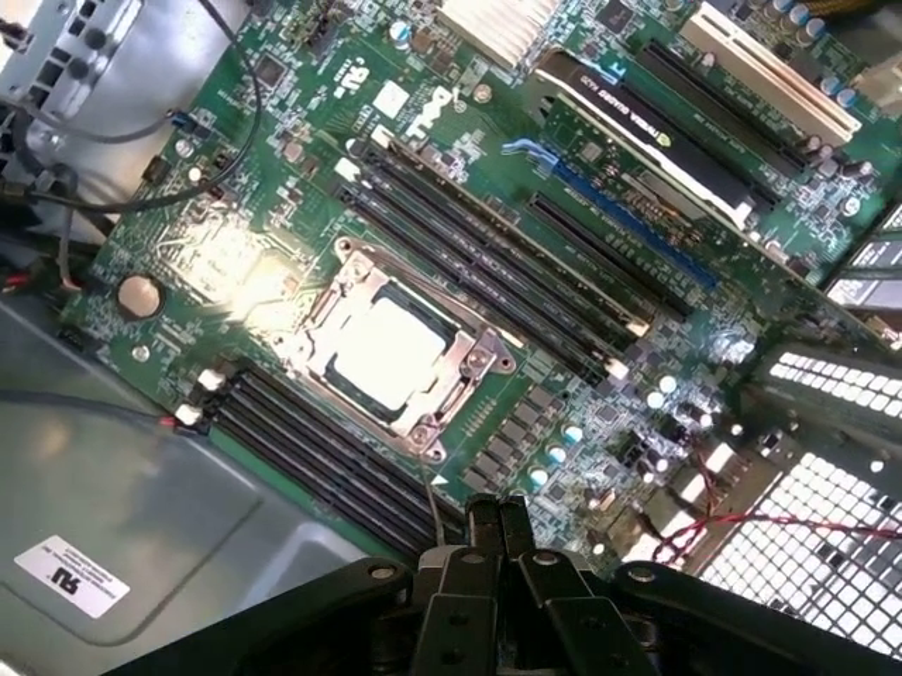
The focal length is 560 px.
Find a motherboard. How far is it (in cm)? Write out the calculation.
Pixel: (505, 249)
Edge pixels: (88, 285), (816, 285)
Size in the image = 816 - 88 = 728 px
Real size ~ 30.7 cm
Depth = focal length * real size / size in the image = 560 * 30.7 / 728 = 23.6 cm
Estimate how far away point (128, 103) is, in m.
0.275
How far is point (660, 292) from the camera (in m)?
0.251
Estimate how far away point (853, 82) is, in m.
0.244
